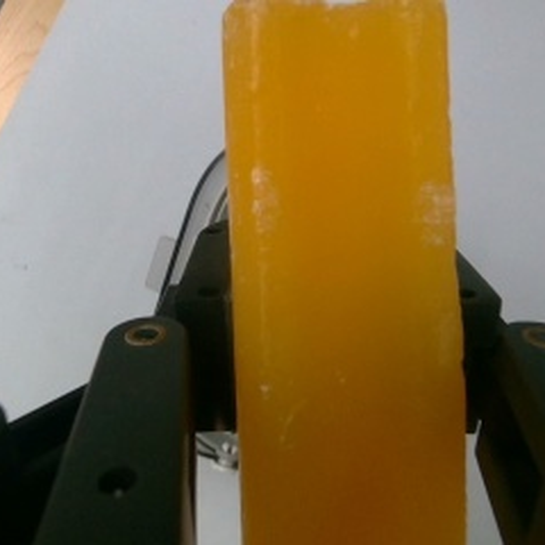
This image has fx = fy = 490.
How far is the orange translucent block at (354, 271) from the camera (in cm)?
7.5
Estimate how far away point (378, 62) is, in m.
0.075
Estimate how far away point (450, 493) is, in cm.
7.5
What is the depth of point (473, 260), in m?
0.223
